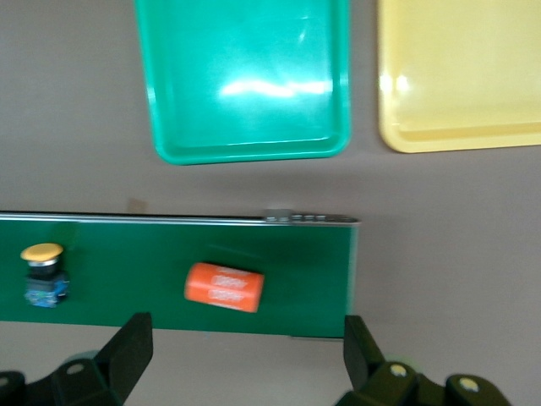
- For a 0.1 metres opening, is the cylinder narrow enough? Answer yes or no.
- yes
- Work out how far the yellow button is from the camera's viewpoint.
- Roughly 0.408 metres from the viewpoint.
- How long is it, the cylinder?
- Probably 0.090 metres.
